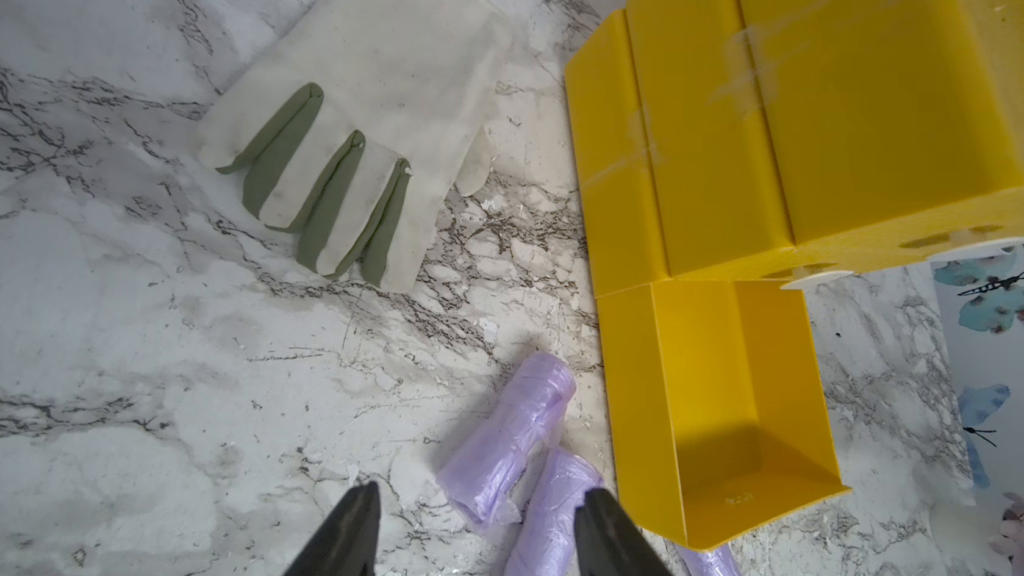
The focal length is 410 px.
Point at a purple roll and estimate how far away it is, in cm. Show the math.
Position in the image: (482, 470)
Endpoints: (458, 511), (565, 365)
Size in the image = sqrt((565 - 458)**2 + (511 - 365)**2) = 181 px
Real size ~ 10.7 cm
Distance = focal length * real size / size in the image = 410 * 10.7 / 181 = 24.2 cm
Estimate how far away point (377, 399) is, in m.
0.252
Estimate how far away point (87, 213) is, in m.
0.211
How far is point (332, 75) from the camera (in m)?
0.275
